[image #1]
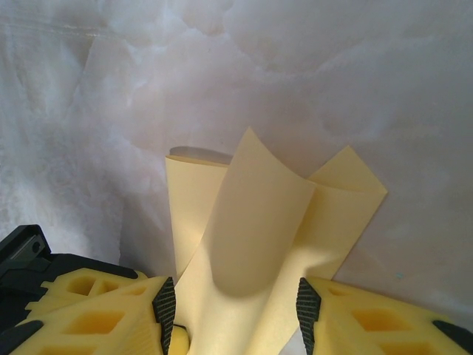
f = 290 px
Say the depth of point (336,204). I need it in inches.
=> The z-distance from the camera to point (336,204) is 3 inches.
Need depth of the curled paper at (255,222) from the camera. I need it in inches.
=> The camera's distance to the curled paper at (255,222) comes out to 4 inches.
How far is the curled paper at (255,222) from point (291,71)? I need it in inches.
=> The direct distance between the curled paper at (255,222) and point (291,71) works out to 2 inches.
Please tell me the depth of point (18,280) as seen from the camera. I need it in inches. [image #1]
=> The distance between the lens and point (18,280) is 5 inches.
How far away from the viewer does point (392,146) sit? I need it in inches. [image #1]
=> The z-distance from the camera to point (392,146) is 3 inches.
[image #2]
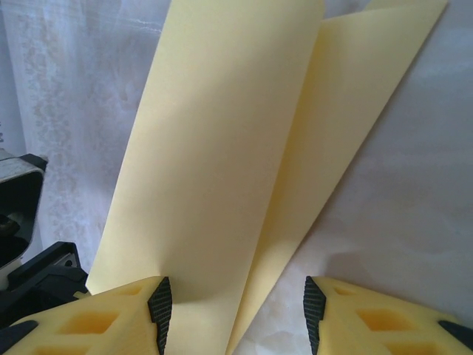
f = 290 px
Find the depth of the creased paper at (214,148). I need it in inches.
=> Seen from the camera, the creased paper at (214,148) lies at a depth of 4 inches.
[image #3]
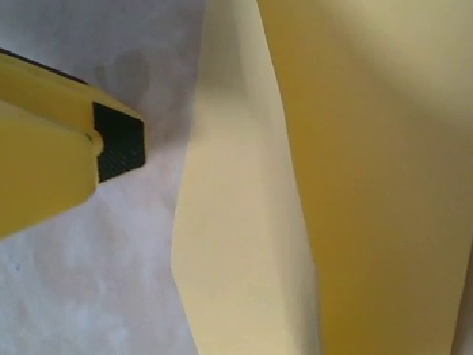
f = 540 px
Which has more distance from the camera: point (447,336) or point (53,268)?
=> As for point (53,268) and point (447,336), the farther away is point (53,268).
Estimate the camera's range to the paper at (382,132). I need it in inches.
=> The depth of the paper at (382,132) is 5 inches.
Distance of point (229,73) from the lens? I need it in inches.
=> In camera coordinates, point (229,73) has a depth of 6 inches.
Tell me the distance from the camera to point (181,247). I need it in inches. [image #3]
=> The z-distance from the camera to point (181,247) is 7 inches.
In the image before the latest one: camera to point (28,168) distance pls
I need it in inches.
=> The distance between the lens and point (28,168) is 4 inches.
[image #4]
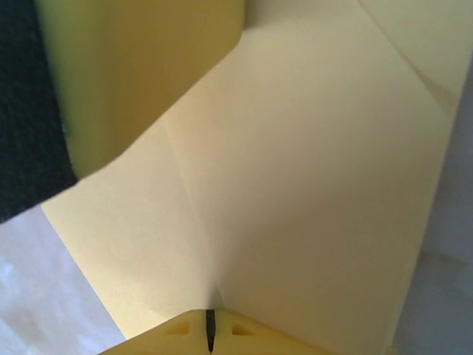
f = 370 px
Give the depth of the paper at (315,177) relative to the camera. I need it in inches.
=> In this image, the depth of the paper at (315,177) is roughly 3 inches.
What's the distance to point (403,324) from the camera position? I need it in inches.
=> The depth at point (403,324) is 3 inches.
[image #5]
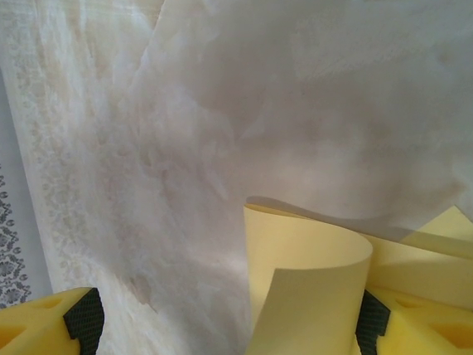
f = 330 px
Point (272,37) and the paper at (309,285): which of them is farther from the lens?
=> Checking point (272,37) against the paper at (309,285), the farther from the camera turns out to be point (272,37).
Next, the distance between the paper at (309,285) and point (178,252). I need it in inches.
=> The paper at (309,285) and point (178,252) sit about 5 inches from each other.
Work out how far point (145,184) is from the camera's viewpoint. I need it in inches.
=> The camera's distance to point (145,184) comes out to 8 inches.
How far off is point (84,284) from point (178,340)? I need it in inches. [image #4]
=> Straight-line distance, point (178,340) to point (84,284): 2 inches.
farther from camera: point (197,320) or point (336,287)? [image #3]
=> From the camera's viewpoint, the farther of point (197,320) and point (336,287) is point (197,320).
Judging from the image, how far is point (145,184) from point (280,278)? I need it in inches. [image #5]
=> Straight-line distance, point (145,184) to point (280,278): 5 inches.
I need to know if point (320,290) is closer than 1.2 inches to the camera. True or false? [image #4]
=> false
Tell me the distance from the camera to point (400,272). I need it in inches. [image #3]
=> Point (400,272) sits 4 inches from the camera.
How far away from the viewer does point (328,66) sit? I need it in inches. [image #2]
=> The distance between the lens and point (328,66) is 3 inches.
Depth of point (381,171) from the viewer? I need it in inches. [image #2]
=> The depth at point (381,171) is 3 inches.
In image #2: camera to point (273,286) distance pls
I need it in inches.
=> Point (273,286) sits 4 inches from the camera.
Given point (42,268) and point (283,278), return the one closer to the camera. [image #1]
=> Of the two, point (42,268) and point (283,278), the one nearest the camera is point (283,278).
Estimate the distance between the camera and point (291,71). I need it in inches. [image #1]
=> The z-distance from the camera to point (291,71) is 3 inches.
